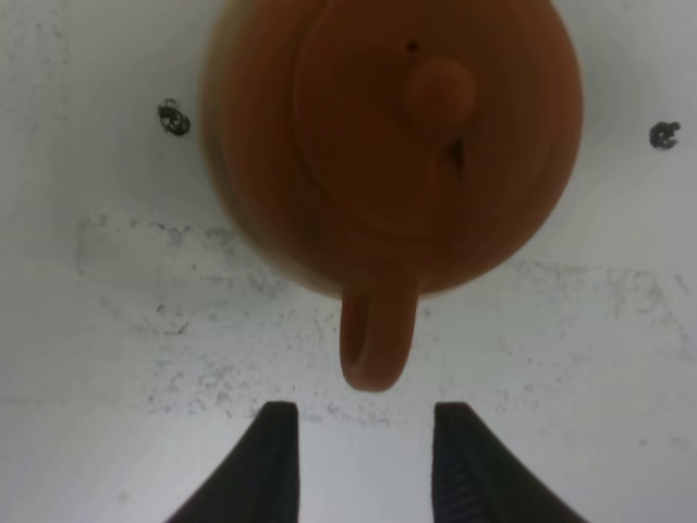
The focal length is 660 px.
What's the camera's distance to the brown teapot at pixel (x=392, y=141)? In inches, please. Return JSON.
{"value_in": 5.2}
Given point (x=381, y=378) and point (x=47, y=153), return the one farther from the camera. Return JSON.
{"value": "point (x=47, y=153)"}
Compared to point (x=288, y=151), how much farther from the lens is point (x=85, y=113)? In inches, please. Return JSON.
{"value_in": 2.2}
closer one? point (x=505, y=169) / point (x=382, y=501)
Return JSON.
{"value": "point (x=505, y=169)"}
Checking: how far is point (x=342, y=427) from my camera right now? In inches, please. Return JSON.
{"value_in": 8.4}
